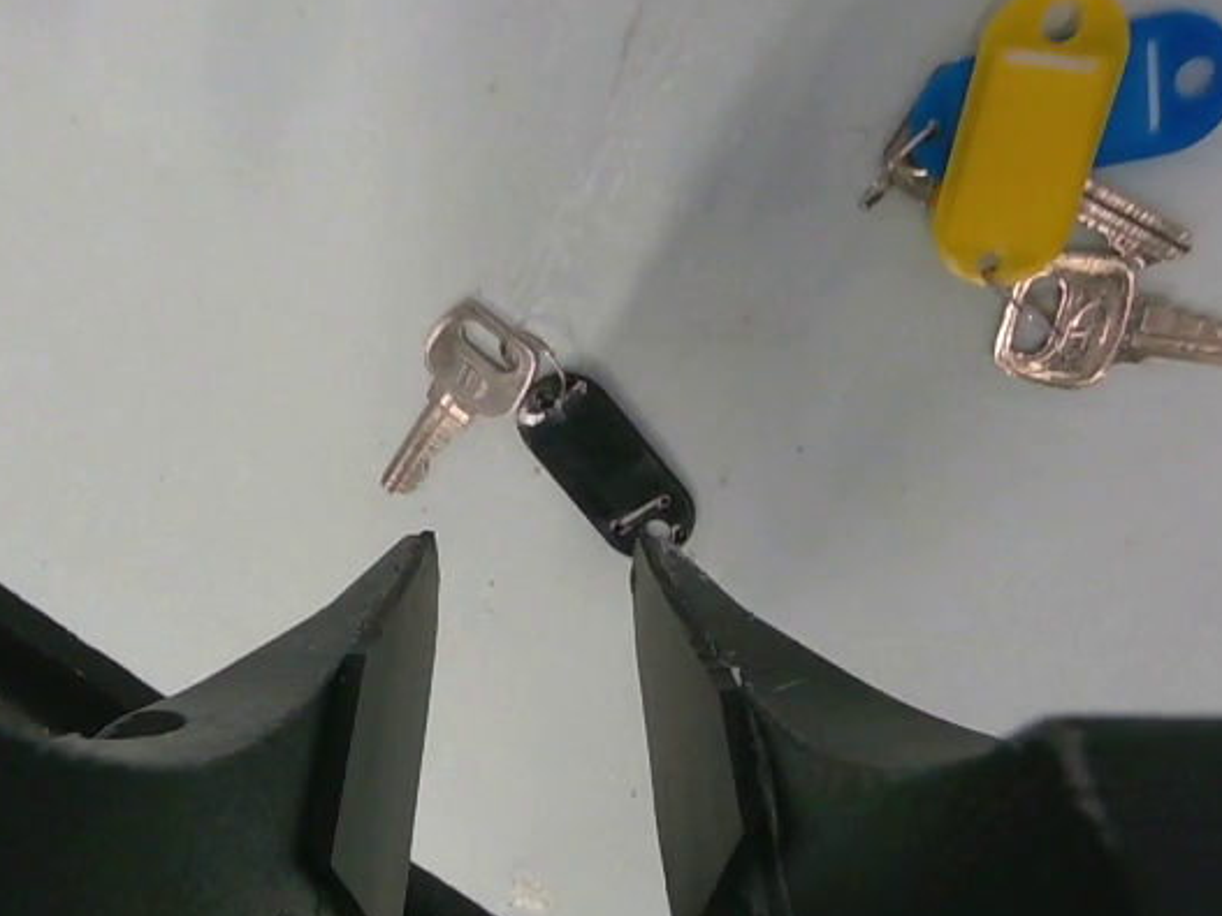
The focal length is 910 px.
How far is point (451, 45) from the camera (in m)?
0.177
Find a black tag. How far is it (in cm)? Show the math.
Position in the image: (580, 434)
Endpoints: (538, 386), (651, 521)
Apparent span = √((651 - 538)² + (521 - 386)²) = 176 px
Real span ≈ 3.8 cm
Depth = focal length · real span / apparent span = 910 · 3.8 / 176 = 19.6 cm
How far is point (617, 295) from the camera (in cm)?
18.5
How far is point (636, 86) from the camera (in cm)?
17.0
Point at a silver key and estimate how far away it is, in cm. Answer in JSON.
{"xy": [476, 386], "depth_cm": 20.2}
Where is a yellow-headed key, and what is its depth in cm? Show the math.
Position in the image: (1053, 49)
Endpoints: (965, 111), (1096, 151)
Apparent span = √((1096 - 965)² + (151 - 111)²) = 137 px
Real span ≈ 2.1 cm
Depth = focal length · real span / apparent span = 910 · 2.1 / 137 = 13.9 cm
